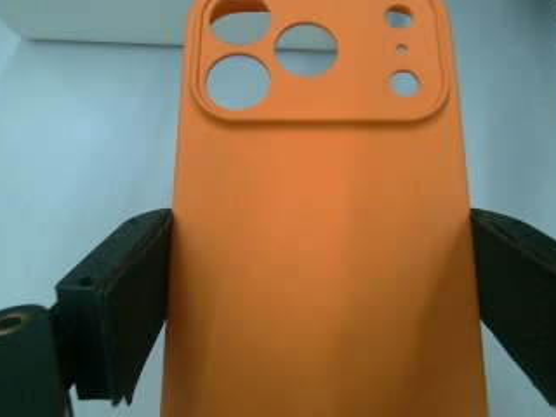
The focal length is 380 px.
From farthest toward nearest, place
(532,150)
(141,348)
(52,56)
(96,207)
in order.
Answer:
(52,56)
(96,207)
(532,150)
(141,348)

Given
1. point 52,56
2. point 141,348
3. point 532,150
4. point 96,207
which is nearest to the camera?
point 141,348

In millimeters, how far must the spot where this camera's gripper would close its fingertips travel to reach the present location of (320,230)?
28

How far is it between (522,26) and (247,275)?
9.94 inches

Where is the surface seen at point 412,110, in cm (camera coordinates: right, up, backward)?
(3.2, 2.4, -9.0)

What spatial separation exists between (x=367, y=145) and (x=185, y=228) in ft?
0.15

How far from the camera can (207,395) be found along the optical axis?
0.258ft

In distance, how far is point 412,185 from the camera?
8.8 centimetres

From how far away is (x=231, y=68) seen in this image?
253mm

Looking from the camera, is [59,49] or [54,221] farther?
[59,49]

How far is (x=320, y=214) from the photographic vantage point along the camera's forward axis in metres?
0.09

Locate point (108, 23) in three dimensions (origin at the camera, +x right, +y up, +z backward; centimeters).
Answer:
(-11.5, 12.5, -25.4)

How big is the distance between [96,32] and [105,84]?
3.9 centimetres

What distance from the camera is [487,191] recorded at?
195mm

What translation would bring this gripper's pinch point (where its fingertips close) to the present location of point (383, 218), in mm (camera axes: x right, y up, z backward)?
(14, 5, 27)

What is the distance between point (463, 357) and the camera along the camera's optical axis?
8.0 centimetres

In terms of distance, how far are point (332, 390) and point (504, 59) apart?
232 millimetres

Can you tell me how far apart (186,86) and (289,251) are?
0.157 feet

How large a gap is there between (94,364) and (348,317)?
50mm

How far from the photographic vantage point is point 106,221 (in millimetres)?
219

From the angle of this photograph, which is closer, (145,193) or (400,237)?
(400,237)

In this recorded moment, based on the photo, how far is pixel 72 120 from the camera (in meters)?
0.25

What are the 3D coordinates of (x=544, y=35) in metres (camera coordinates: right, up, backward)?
(0.163, 0.106, -0.228)

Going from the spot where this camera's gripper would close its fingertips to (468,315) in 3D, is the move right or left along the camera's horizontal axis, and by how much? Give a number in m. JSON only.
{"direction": "right", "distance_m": 0.032}

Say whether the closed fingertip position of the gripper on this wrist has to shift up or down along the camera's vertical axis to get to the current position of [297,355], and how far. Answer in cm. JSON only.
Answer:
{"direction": "down", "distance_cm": 2.4}

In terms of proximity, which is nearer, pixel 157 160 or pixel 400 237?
pixel 400 237

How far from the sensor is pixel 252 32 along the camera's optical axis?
237 millimetres
